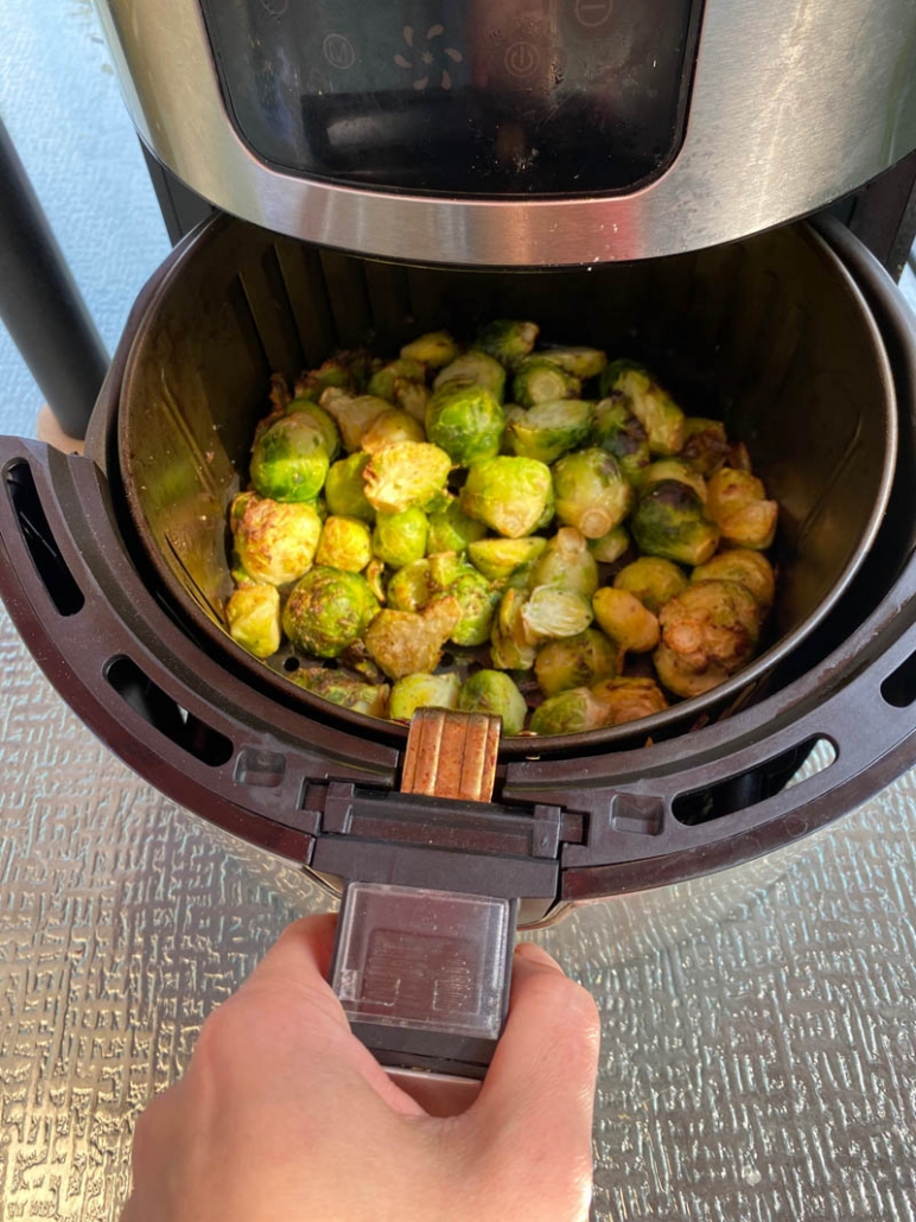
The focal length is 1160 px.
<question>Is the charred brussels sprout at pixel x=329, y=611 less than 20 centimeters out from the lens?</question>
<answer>No</answer>
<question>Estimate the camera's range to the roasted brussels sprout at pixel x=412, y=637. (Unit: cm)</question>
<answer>33.6</answer>
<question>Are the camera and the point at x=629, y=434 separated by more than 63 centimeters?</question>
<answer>No</answer>
